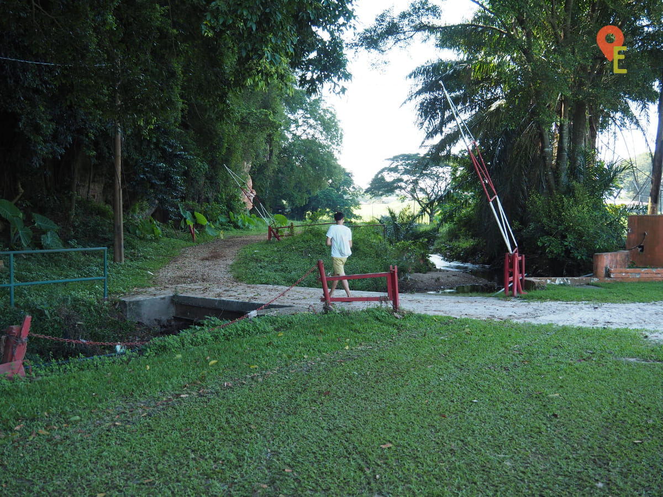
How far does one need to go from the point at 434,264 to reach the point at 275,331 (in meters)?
13.8

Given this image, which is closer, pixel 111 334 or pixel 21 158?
pixel 111 334

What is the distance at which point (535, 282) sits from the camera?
38.7ft

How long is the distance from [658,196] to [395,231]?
10067 mm

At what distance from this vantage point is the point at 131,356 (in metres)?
6.16

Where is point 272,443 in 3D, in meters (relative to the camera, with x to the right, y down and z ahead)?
(-0.42, 1.39, 3.52)

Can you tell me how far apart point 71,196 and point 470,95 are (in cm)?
1506

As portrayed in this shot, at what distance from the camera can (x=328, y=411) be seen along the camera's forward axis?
4062 millimetres

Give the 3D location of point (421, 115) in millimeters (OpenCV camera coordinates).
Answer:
(4046, -5951, 22188)

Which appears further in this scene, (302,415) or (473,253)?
(473,253)

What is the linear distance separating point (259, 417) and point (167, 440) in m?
0.72

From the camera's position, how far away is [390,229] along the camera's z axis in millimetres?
22625

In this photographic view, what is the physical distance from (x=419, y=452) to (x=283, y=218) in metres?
24.3

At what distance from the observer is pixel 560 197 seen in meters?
16.0

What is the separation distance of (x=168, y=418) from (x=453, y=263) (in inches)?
834

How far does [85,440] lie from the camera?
3.61m

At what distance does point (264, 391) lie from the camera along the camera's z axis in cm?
455

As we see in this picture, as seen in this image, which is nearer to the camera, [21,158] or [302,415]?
[302,415]

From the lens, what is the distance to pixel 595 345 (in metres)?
5.87

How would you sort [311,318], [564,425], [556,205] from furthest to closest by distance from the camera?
1. [556,205]
2. [311,318]
3. [564,425]

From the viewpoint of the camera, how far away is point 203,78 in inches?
384

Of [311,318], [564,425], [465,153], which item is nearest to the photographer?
[564,425]

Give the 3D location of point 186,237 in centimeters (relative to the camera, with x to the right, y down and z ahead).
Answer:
(-631, -47, 2156)
